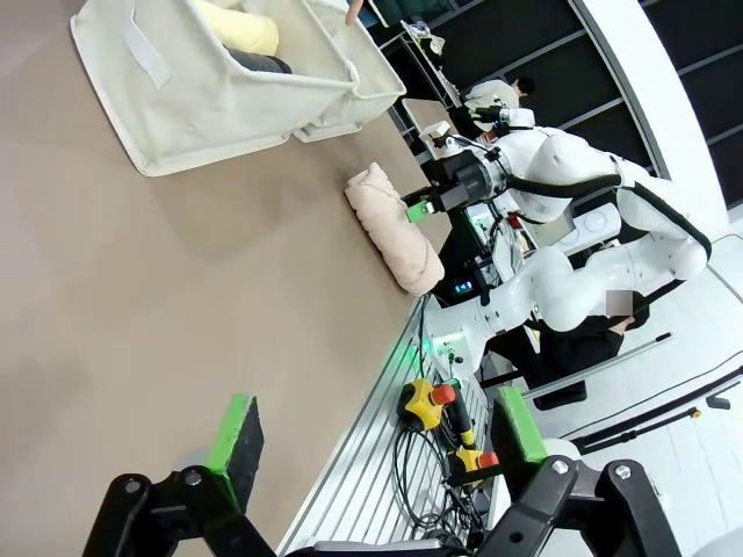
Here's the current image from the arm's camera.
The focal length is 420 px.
Question: Tell me if the pinkish cream rolled towel at 395,226 would slide into a 2.9 cm opening without touching the sides. (Y/N)
Answer: N

Question: I'm curious how long the pinkish cream rolled towel at 395,226 is.
Answer: around 21.3 cm

Question: Depth-wise, which is further back, the pinkish cream rolled towel at 395,226 or the pale yellow towel at 238,23?
Answer: Looks like the pinkish cream rolled towel.

